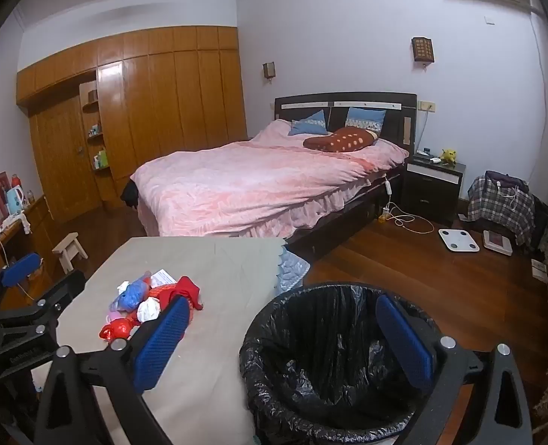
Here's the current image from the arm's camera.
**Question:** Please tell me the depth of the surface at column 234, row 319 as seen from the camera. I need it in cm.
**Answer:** 41.1 centimeters or so.

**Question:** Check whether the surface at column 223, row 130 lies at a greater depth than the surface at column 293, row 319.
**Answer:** yes

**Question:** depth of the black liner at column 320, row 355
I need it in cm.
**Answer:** I'd estimate 42.9 centimeters.

